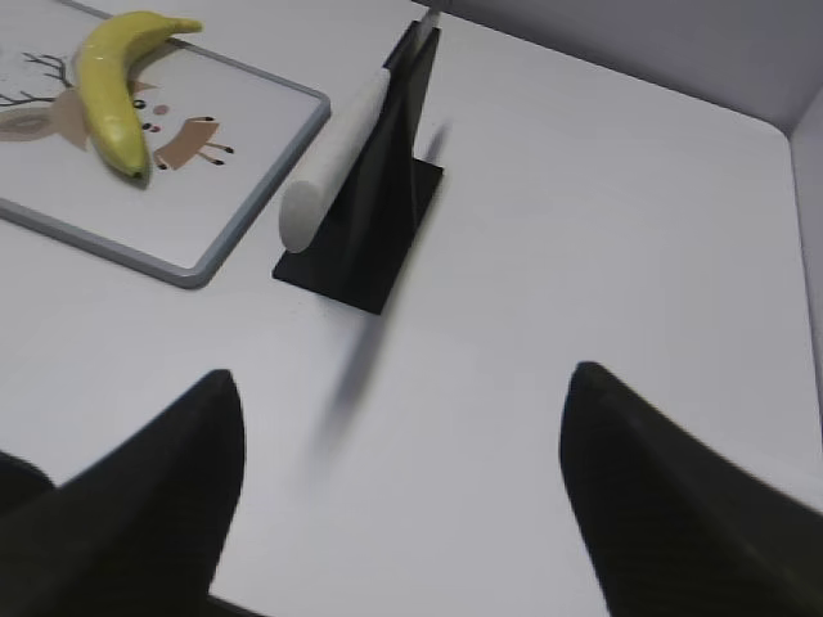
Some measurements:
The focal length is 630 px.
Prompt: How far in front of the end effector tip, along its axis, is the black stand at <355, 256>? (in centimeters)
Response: approx. 28.6cm

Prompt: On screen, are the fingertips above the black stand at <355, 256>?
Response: no

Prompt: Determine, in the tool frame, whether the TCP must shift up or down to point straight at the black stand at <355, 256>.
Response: down

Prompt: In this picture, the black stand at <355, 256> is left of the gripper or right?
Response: left

